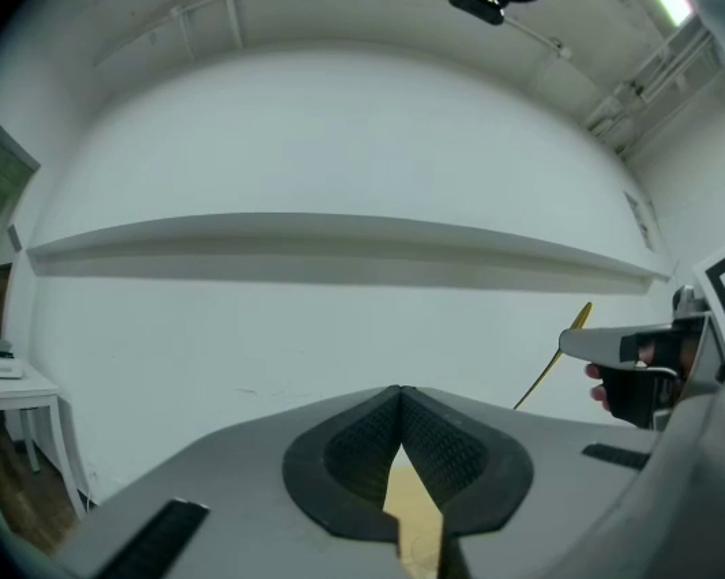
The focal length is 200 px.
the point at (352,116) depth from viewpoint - 61.1 cm.
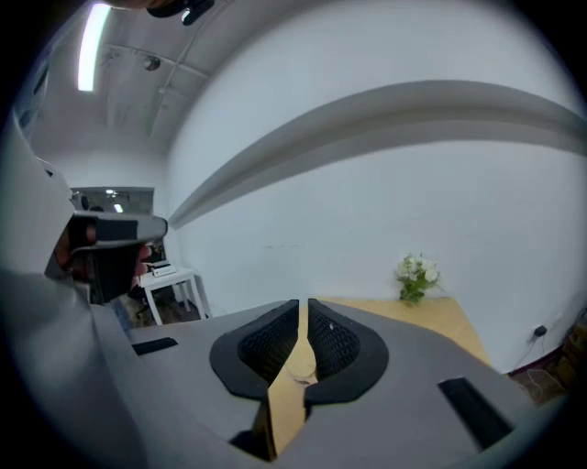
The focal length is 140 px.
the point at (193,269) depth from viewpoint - 140.3 cm.
